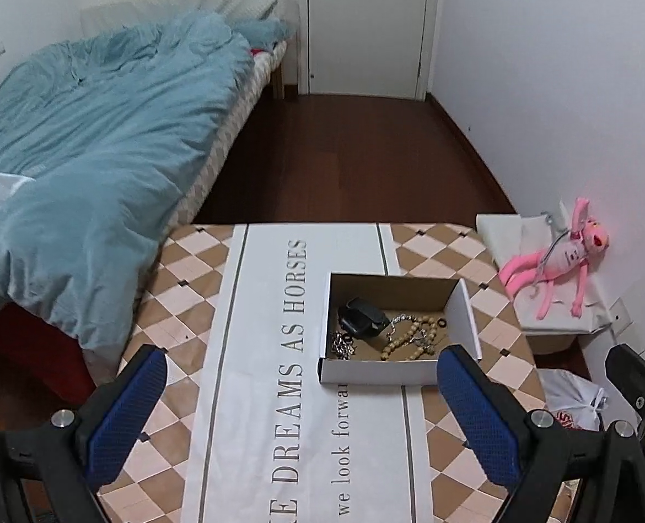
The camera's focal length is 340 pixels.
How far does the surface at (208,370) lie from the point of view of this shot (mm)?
390mm
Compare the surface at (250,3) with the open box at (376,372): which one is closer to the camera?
the open box at (376,372)
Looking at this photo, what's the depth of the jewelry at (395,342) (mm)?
420mm
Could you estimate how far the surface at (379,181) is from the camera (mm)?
1463mm
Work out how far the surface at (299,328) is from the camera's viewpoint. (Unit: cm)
44.0cm
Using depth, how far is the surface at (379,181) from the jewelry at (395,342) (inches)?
45.2in
